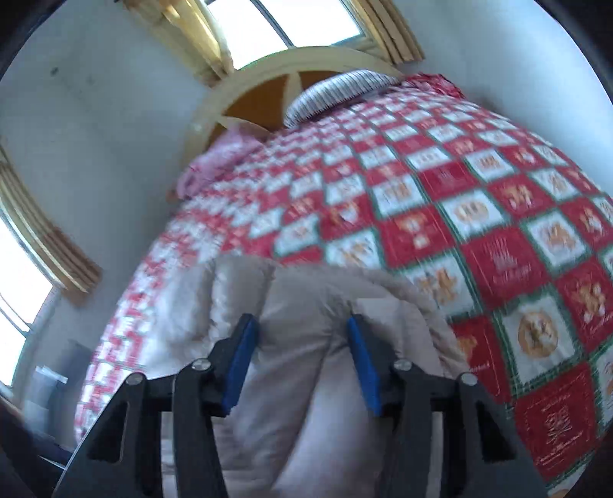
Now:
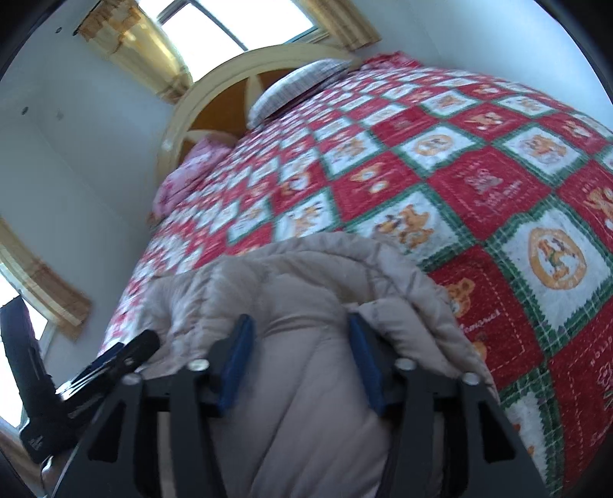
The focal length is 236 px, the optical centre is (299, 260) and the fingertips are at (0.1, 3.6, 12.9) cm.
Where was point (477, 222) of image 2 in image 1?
[490, 295]
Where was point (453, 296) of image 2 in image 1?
[461, 345]
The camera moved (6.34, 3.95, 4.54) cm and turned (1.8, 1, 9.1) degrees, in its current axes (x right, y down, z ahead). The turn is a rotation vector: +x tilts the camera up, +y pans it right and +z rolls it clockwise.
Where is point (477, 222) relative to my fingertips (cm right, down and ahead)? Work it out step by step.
Same point in image 1: (490, 295)
Lens distortion: too large to triangulate
Depth ≈ 13.9 cm
Right of the camera ≈ 13.5 cm
Down from the camera ≈ -2.9 cm
Offset = (right, down, depth) - fingertips = (13.5, -2.9, 13.9) - (0.1, 3.6, 12.9) = (13.4, -6.5, 1.0) cm
Between the fingers? no
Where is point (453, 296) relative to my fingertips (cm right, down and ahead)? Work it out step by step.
Same point in image 1: (461, 345)
Lens distortion: too large to triangulate
Depth ≈ 12.6 cm
Right of the camera ≈ 9.8 cm
Down from the camera ≈ 2.3 cm
Offset = (right, down, depth) - fingertips = (9.8, 2.3, 12.6) - (0.1, 3.6, 12.9) = (9.7, -1.3, -0.3) cm
Between the fingers? no
